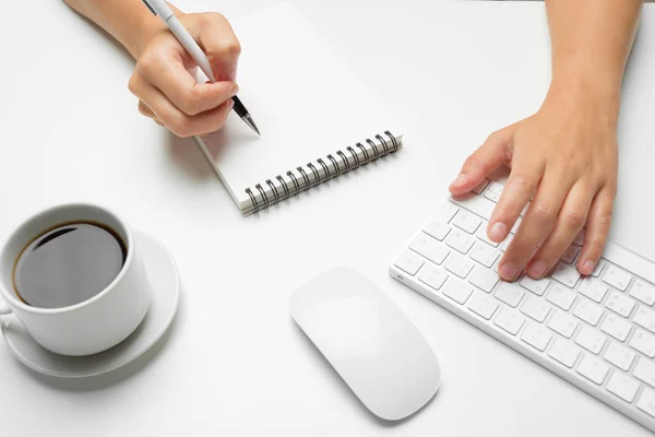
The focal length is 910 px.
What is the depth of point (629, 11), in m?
0.72
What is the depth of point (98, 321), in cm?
53.2
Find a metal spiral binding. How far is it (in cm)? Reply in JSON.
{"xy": [326, 170], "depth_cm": 65.4}
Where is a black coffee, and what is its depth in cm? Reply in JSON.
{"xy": [68, 264], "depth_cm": 54.5}
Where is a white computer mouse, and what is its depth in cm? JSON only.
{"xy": [368, 342], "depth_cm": 56.7}
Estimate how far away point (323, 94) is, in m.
0.69
